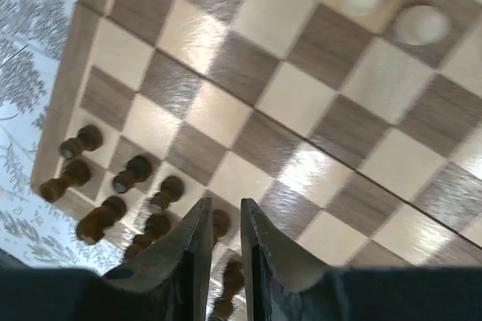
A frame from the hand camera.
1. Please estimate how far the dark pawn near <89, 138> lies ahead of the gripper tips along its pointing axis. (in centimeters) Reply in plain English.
The gripper's remaining advance to be level with the dark pawn near <89, 138> is 6.9 cm.
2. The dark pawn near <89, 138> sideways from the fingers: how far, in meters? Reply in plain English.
Measured left/right from the fingertips, the dark pawn near <89, 138> sits 0.081 m to the left.
